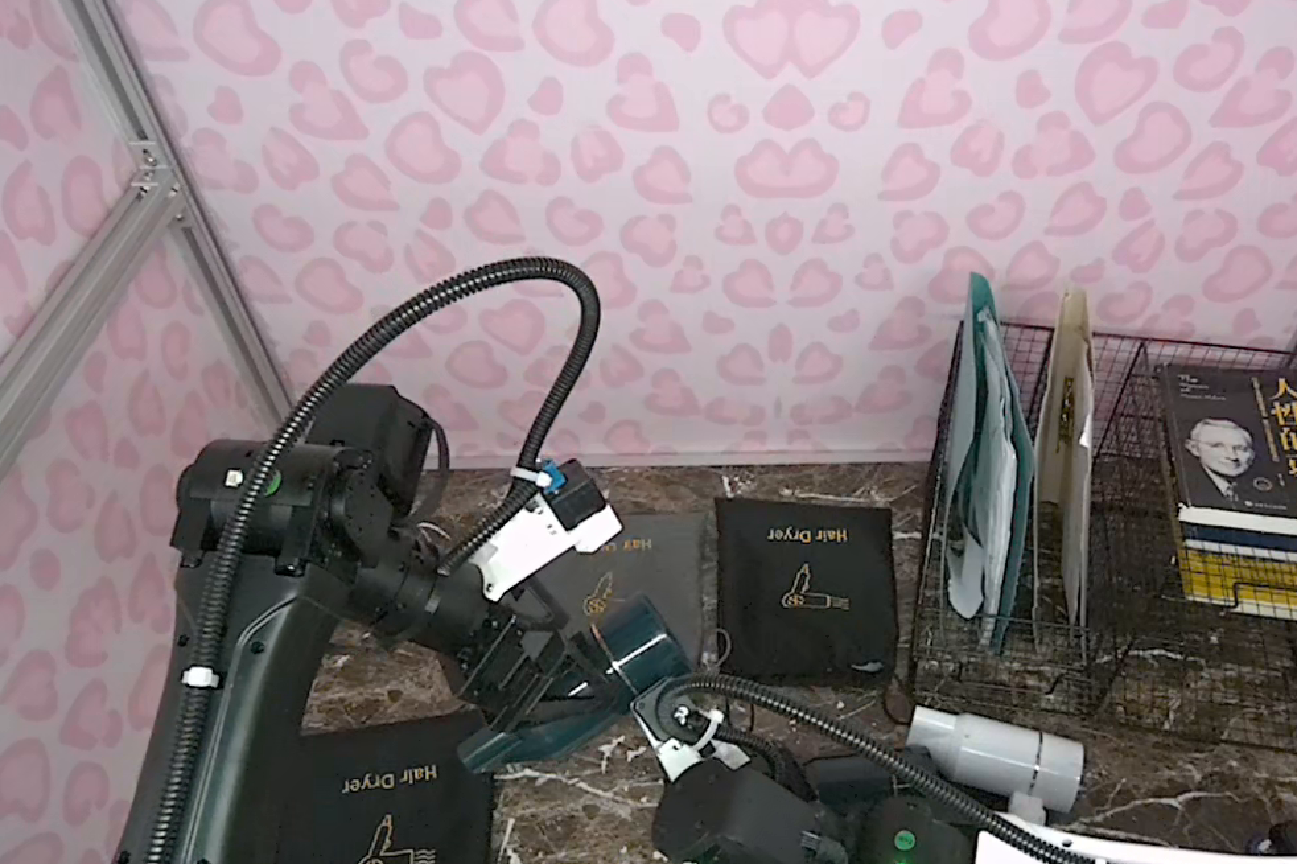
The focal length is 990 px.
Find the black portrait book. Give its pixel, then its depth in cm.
(1255, 449), 93.4 cm
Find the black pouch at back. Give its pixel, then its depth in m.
(793, 576), 1.119 m
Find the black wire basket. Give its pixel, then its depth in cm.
(1277, 502), 88.3 cm
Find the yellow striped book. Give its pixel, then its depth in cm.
(1209, 555), 98.9 cm
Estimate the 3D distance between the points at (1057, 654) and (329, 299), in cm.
88.5
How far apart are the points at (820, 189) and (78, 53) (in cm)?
67.4
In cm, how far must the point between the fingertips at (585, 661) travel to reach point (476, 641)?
10.3
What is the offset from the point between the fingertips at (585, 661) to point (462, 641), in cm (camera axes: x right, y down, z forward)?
-6.0, -2.2, -8.7
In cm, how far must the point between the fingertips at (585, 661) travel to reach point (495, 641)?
11.1
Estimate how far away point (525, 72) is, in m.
0.916
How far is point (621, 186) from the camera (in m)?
1.000
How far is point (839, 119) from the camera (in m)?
0.954
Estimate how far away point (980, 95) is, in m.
0.938
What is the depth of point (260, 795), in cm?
43.9
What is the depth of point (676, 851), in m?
0.513
